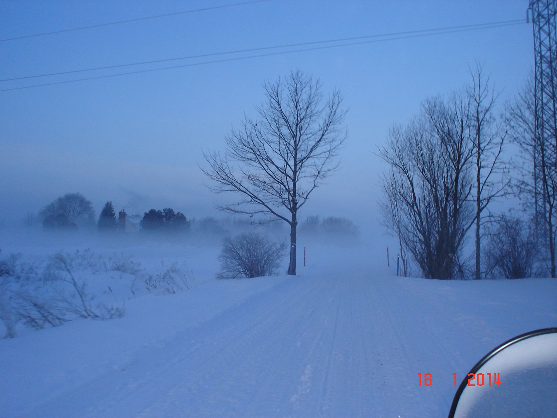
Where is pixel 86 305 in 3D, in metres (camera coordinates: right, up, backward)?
(-4.84, -2.42, -8.70)

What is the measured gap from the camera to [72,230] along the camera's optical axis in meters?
37.1

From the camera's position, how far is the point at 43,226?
3494 centimetres

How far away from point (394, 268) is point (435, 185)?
12991 mm

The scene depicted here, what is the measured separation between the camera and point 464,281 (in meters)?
14.9

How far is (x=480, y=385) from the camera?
6.76 ft

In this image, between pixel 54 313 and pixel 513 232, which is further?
pixel 513 232

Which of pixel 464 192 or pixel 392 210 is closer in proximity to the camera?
pixel 464 192

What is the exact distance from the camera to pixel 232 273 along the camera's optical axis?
2056 centimetres

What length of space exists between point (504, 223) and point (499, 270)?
2397 millimetres

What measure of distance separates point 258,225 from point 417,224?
28.3 feet

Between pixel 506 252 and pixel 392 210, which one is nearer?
pixel 506 252

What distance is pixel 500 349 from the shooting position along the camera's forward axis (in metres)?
2.03

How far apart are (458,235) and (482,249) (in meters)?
1.54

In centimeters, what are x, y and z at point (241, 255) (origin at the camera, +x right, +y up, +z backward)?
(-215, -269, -2008)

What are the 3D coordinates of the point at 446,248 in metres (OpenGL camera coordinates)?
(8.52, -2.01, -17.52)

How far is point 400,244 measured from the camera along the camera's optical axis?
23.1 m

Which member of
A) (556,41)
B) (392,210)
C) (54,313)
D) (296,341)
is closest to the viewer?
(296,341)

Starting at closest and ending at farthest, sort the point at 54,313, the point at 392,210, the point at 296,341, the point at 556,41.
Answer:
1. the point at 296,341
2. the point at 54,313
3. the point at 556,41
4. the point at 392,210

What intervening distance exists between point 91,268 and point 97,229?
23747mm

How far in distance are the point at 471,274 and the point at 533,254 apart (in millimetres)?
2865

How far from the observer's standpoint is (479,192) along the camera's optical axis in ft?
56.4

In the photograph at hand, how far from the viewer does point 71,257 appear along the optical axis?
18.6m
